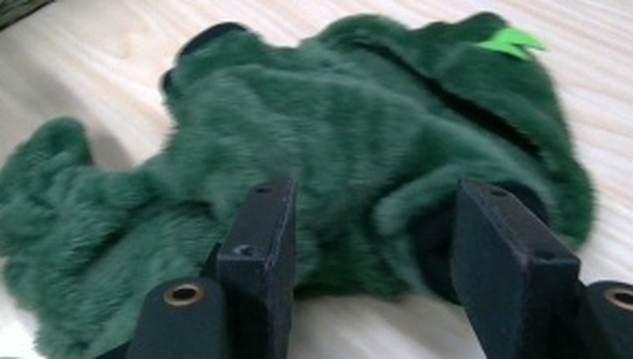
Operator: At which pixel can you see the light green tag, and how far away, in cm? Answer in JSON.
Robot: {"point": [509, 40], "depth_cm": 20}
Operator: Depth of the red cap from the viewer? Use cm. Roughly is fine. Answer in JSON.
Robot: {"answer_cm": null}
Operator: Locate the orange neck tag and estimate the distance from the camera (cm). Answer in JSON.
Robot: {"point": null, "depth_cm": null}
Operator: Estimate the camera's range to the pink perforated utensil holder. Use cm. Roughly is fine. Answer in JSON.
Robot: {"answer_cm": null}
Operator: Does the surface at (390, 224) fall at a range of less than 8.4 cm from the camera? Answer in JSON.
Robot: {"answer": false}
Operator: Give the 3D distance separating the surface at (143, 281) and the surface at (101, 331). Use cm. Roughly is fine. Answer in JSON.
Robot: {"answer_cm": 2}
